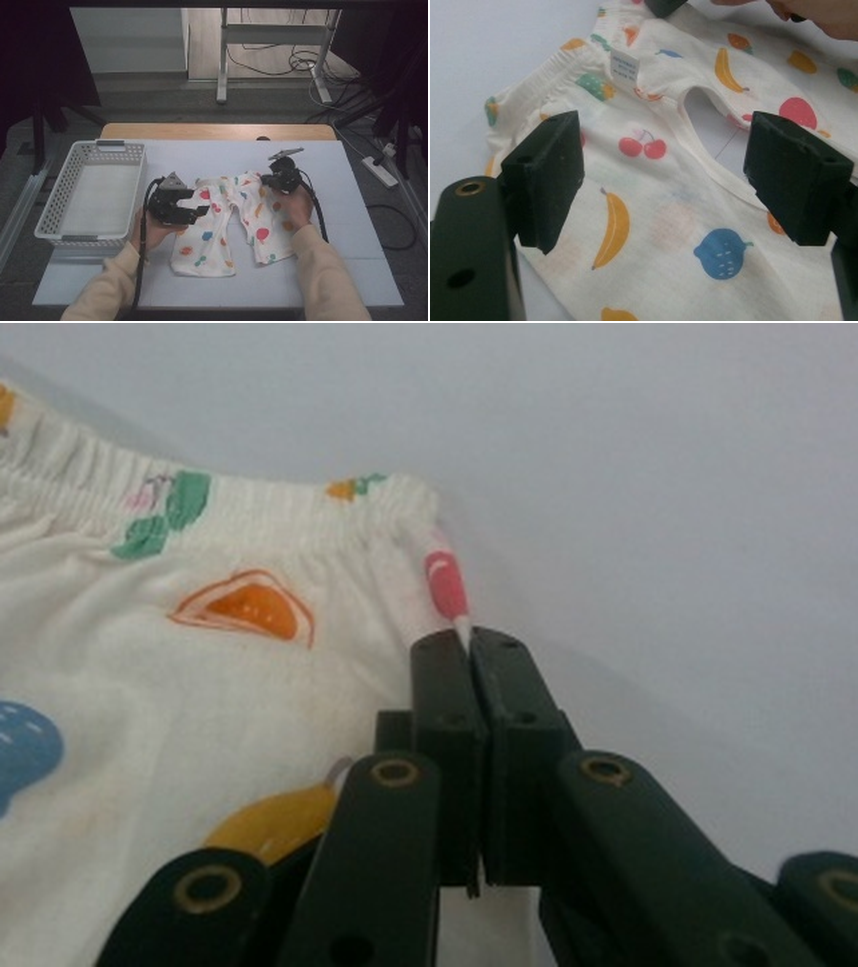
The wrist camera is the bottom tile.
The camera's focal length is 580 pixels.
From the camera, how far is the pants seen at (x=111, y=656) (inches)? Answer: 4.2 in.
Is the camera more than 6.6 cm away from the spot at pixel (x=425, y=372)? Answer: Yes.
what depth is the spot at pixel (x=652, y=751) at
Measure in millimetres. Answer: 114 mm.
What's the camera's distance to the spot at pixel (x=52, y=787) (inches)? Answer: 3.8 in.
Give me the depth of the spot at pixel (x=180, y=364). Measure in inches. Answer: 6.4 in.
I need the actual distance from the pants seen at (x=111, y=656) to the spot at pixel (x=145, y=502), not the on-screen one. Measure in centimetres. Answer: 4.0 cm.
